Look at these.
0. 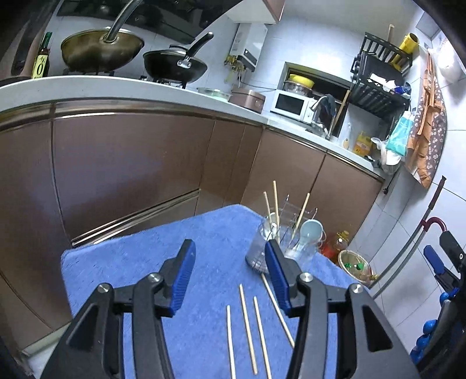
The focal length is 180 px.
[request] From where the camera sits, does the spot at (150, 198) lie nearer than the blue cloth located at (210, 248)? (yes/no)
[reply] No.
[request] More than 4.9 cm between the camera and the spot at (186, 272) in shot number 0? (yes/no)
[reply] Yes.
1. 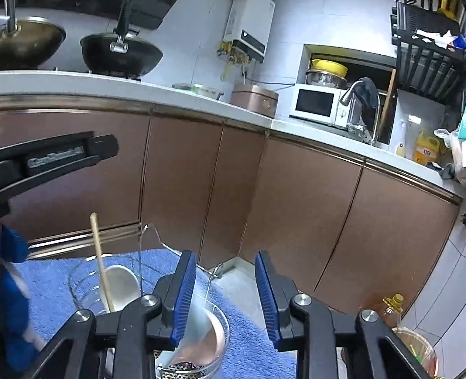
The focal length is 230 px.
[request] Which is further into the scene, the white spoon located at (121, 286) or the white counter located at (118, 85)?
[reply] white counter
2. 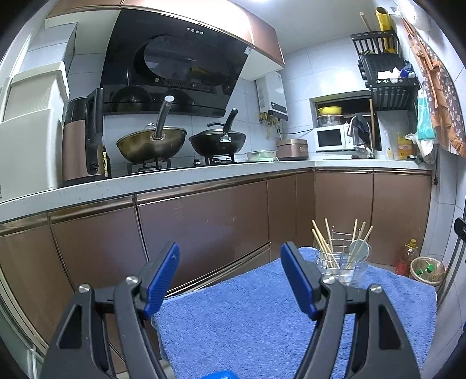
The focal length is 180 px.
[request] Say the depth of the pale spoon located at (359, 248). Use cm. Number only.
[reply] 32.2
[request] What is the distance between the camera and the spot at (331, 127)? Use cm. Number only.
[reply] 141.9
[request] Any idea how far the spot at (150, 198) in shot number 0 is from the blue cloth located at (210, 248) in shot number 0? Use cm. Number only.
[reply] 26.3
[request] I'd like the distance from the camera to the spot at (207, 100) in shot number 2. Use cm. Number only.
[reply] 107.2
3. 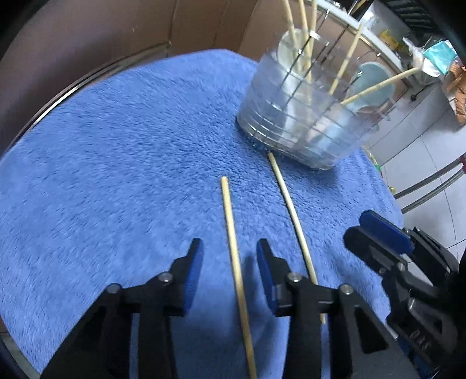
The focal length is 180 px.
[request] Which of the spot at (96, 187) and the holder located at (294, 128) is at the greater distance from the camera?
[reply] holder located at (294, 128)
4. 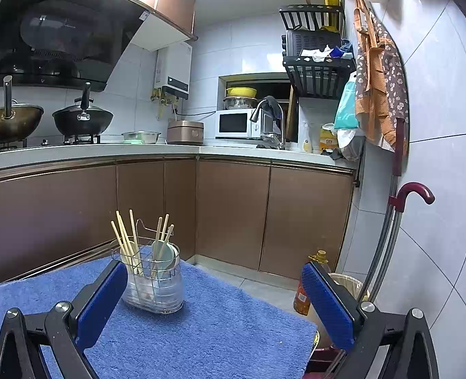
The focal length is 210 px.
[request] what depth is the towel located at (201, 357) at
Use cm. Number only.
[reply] 25.5
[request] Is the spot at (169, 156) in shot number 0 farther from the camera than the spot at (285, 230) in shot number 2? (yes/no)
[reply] No.
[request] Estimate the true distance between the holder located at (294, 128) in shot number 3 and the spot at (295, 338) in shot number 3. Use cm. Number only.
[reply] 16.7
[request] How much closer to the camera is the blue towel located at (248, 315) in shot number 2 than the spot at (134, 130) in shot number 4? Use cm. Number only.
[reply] 104.2
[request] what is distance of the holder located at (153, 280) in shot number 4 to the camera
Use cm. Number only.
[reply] 32.7
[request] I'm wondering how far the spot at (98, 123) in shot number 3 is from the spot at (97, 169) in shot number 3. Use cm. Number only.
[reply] 6.4
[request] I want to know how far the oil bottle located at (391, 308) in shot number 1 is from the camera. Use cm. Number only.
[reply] 57.4
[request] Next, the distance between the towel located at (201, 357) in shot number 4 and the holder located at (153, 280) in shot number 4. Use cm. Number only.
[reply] 16.1
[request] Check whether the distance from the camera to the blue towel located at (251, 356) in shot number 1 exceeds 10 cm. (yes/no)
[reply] Yes.
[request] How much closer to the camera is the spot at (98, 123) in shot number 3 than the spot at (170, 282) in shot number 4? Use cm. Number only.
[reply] 19.2
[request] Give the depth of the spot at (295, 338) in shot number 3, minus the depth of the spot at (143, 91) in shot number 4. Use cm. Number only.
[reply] -134.8
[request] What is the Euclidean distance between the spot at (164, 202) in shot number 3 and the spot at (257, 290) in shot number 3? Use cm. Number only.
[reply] 10.3
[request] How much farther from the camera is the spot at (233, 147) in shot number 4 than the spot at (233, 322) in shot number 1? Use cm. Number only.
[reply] 84.7
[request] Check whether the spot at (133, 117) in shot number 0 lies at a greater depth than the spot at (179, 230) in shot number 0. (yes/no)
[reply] No.
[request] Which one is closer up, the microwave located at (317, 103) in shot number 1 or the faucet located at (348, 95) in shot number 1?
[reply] faucet
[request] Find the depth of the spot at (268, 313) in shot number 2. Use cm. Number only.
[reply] 34.7
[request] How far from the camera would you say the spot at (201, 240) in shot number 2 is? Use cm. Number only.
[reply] 57.2
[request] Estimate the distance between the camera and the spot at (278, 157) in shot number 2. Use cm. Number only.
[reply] 166.8
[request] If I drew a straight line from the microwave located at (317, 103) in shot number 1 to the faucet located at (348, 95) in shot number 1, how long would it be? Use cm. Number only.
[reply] 34.8
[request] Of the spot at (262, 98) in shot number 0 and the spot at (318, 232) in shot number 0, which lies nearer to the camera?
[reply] spot at (318, 232) in shot number 0
